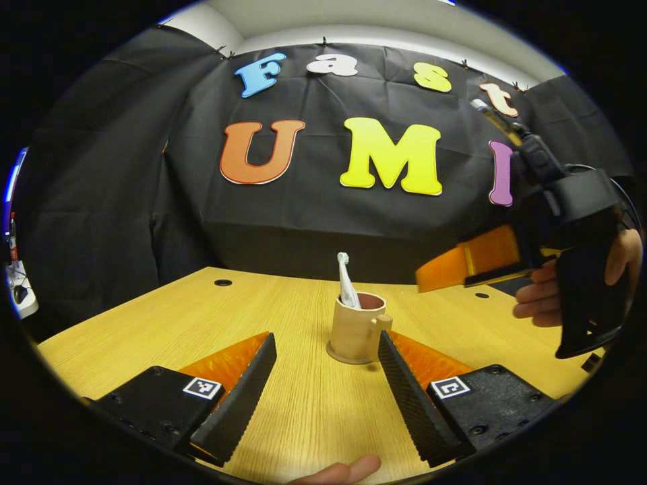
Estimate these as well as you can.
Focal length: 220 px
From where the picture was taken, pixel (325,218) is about 26 inches away.
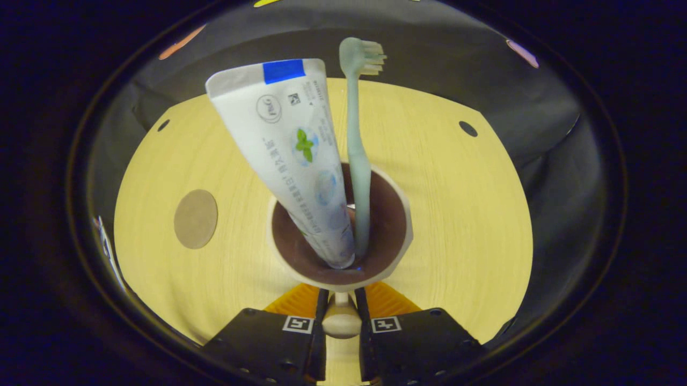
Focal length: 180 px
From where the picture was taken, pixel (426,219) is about 8 inches away.
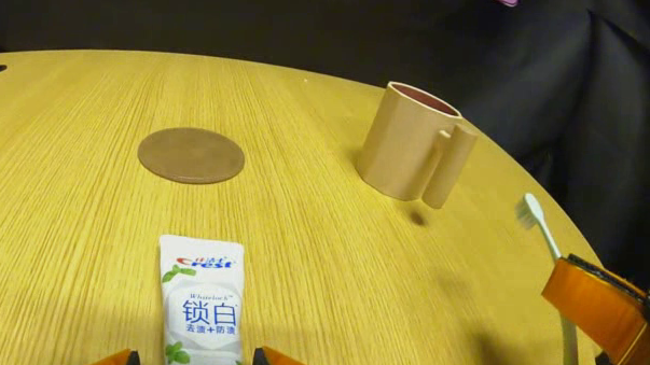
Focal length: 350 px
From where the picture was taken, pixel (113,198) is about 8 inches away.
